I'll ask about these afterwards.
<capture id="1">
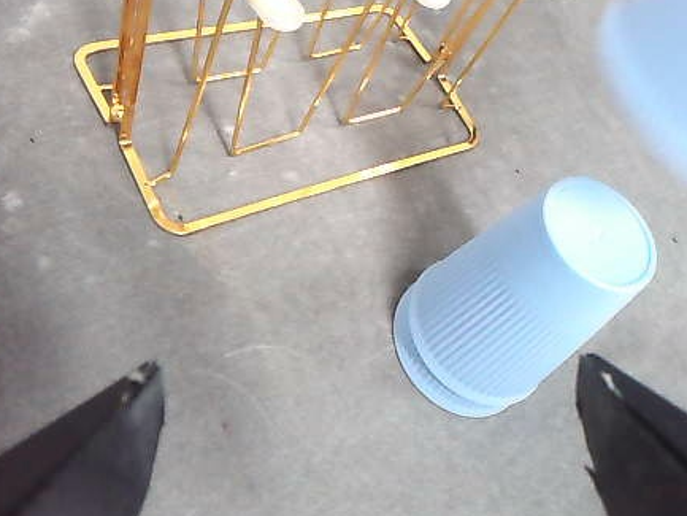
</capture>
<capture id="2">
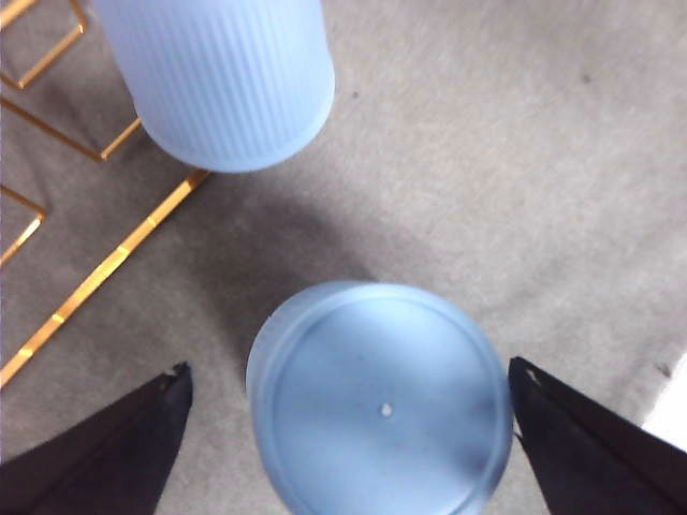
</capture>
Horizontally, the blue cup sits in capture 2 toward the left.
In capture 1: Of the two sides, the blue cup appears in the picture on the right.
